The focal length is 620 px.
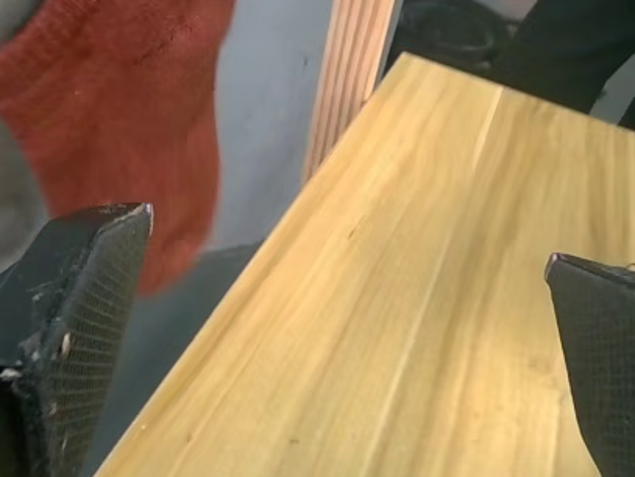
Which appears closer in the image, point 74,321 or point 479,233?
point 74,321

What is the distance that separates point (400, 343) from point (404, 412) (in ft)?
0.133

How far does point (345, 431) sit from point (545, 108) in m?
0.356

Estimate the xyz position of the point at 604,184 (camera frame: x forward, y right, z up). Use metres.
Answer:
(0.451, 0.211, 0.040)

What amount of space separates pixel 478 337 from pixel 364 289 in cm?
6.8

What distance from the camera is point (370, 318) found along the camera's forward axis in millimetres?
342

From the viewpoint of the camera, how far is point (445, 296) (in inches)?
14.09

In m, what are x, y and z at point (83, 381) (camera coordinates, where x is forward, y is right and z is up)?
(0.073, -0.028, -0.017)

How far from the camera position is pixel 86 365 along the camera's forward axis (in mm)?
73

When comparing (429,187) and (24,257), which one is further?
(429,187)

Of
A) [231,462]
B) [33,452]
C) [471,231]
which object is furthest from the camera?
[471,231]

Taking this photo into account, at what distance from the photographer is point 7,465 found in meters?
0.065

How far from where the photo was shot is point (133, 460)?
0.275m

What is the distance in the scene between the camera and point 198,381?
0.306 meters

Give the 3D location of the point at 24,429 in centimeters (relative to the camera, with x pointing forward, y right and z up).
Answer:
(6.3, -3.0, -2.0)

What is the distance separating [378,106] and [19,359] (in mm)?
464

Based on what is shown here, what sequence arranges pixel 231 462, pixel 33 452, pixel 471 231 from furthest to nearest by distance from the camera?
1. pixel 471 231
2. pixel 231 462
3. pixel 33 452

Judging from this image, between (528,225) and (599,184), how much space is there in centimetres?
8.4

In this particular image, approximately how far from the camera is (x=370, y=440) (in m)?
0.292

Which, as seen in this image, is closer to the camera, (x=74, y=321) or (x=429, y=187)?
(x=74, y=321)

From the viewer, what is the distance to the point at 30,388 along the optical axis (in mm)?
60

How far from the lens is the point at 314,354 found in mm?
322

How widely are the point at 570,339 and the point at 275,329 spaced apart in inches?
9.51
